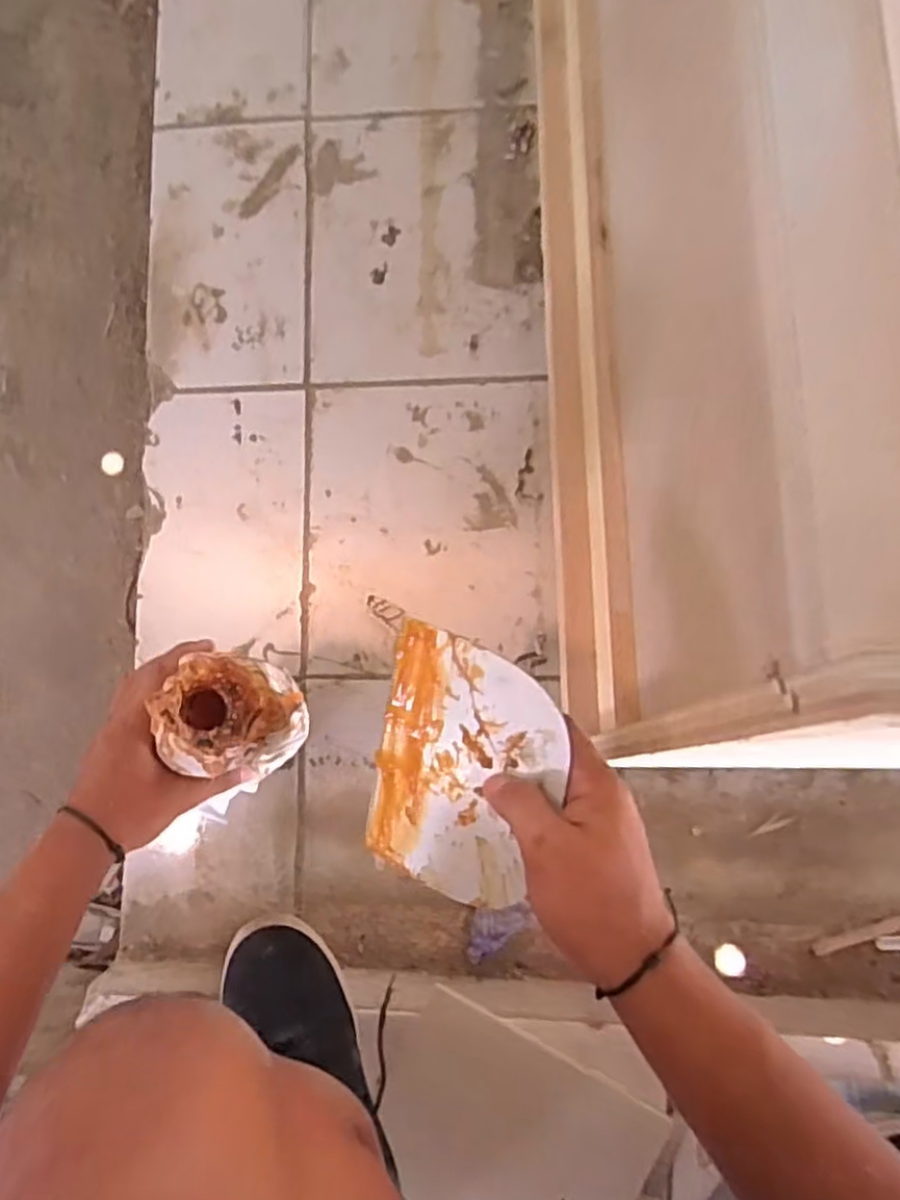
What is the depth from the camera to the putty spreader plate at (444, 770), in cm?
40.8
